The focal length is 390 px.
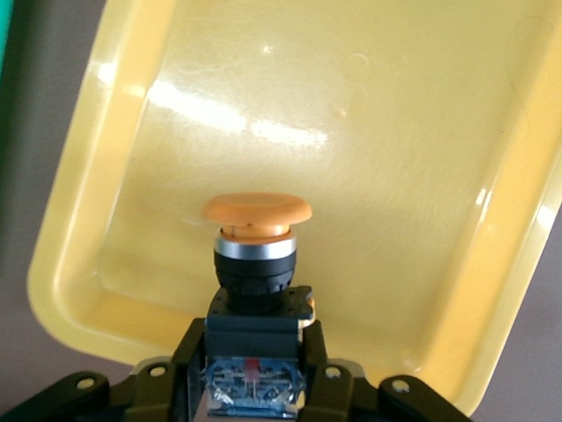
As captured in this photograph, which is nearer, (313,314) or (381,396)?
(381,396)

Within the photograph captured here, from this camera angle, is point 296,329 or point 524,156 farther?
point 524,156

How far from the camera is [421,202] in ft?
0.784

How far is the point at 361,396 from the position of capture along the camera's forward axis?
113 mm

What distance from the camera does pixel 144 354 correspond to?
21.2 cm

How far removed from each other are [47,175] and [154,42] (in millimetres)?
96

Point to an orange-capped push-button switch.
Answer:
[254,291]

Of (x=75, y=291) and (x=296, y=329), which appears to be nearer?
(x=296, y=329)

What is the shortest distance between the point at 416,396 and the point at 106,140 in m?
0.180

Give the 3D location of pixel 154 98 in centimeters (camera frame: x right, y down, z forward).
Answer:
(-7.1, -6.3, 21.6)

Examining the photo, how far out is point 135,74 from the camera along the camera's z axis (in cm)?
20.0

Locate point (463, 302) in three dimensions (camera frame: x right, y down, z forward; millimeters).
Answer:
(115, 57, 244)

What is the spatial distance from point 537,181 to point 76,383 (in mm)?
249

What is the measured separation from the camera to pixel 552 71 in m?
0.228

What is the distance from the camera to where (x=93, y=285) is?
222mm

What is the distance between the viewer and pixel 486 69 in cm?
23.0

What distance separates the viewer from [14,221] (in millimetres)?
220

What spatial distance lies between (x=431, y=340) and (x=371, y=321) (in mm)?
43
